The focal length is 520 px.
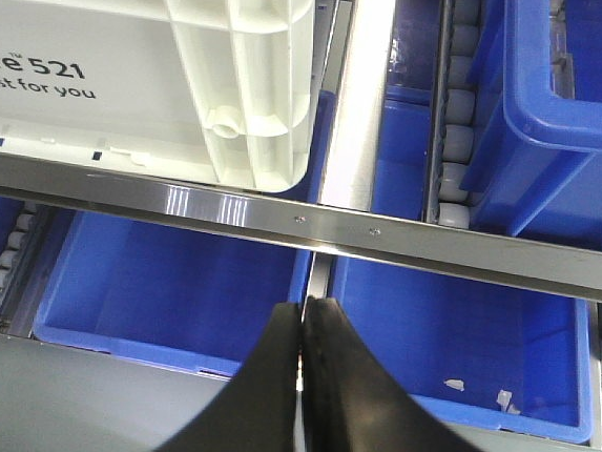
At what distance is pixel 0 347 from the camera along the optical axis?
92.9cm

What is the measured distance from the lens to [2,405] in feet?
3.384

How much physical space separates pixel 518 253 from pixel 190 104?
24.4 centimetres

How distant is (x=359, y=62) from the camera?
16.07 inches

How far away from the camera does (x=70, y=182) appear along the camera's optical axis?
1.257 ft

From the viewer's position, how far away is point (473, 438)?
0.827m

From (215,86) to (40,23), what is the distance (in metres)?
0.091

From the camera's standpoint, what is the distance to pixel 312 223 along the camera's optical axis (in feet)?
1.231

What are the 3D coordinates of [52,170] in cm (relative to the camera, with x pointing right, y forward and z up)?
(-17.9, 38.2, 4.0)

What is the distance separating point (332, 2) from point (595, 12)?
0.250m

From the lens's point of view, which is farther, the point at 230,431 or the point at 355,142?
the point at 355,142

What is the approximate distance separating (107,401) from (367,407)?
1.040 meters

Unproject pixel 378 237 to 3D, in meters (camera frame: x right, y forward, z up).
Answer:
(0.056, 0.377, -0.008)

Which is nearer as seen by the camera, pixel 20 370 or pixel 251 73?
pixel 251 73

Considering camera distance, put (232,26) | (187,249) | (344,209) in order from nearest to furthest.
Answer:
1. (232,26)
2. (344,209)
3. (187,249)

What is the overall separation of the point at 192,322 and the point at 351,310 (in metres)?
0.262

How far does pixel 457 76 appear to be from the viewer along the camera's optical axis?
0.435 meters

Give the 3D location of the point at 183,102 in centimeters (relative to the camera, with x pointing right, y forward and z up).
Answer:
(-6.9, 30.9, 7.3)

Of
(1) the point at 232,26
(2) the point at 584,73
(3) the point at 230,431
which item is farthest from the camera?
(2) the point at 584,73

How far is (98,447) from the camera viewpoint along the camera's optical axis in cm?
100.4

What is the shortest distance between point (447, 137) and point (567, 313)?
41.9cm

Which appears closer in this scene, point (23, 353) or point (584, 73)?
point (584, 73)

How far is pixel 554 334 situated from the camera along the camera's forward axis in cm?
73.7
